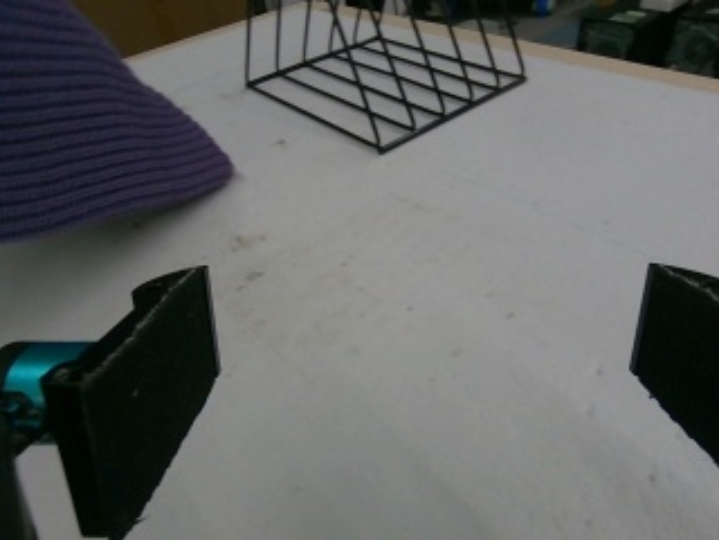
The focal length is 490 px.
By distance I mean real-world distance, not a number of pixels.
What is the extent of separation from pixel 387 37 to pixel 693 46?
1.331 meters

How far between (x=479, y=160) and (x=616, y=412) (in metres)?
0.185

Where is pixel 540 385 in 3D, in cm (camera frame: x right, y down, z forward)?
(7.0, 4.5, 18.7)

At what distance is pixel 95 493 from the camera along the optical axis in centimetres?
6.4

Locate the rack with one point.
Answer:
(392, 68)

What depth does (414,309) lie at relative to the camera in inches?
8.79

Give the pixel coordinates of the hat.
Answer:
[19, 124]

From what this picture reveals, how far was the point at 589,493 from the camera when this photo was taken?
0.509 ft

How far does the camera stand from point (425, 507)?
0.158 metres

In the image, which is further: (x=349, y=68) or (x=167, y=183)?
(x=349, y=68)

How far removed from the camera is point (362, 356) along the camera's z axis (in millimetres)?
207

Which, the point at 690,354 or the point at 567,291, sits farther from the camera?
the point at 567,291

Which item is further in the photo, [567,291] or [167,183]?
[167,183]

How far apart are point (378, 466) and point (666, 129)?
0.296m

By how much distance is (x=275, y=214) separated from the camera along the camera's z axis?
292 mm

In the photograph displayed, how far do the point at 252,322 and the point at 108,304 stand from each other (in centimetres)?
8.0

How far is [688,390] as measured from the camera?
0.270 ft

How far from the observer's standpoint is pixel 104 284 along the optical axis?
0.261 meters

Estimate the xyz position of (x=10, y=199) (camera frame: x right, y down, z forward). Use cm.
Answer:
(-15.1, -3.1, 21.4)
